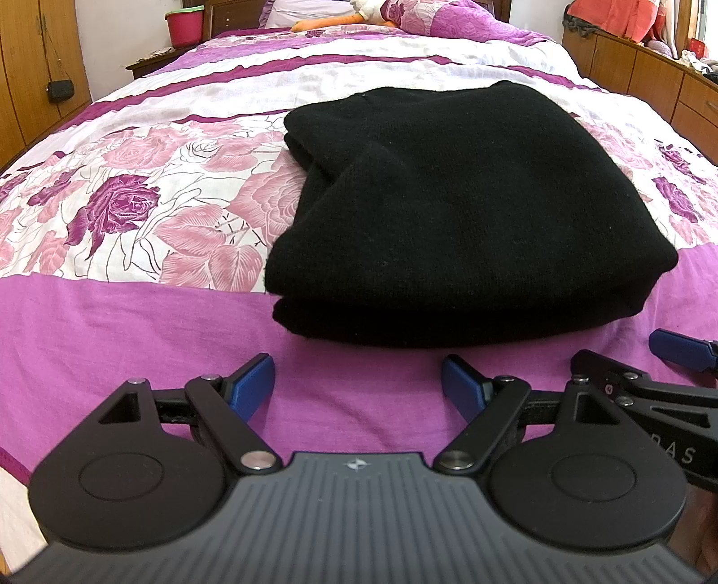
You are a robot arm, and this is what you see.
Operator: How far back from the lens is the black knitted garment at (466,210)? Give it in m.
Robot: It's about 0.142 m away.
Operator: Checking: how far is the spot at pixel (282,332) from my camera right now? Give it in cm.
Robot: 15.3 cm from the camera.
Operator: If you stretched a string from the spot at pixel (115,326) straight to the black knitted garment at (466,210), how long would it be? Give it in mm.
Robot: About 185 mm, straight-line.
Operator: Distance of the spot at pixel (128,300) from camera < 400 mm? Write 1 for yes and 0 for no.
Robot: 1
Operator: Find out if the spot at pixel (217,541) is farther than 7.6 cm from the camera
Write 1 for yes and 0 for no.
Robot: 0
